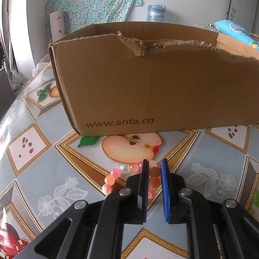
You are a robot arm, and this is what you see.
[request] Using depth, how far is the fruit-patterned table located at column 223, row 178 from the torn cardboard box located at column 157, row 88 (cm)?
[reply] around 12.2 centimeters
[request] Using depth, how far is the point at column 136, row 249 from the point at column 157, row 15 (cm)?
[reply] around 203.1 centimeters
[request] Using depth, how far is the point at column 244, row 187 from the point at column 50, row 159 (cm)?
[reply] around 23.3 centimeters
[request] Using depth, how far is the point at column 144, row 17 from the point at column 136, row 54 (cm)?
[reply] around 205.1 centimeters
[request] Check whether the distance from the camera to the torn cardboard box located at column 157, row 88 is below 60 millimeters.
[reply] no
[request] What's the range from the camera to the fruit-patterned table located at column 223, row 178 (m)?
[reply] around 0.130 meters
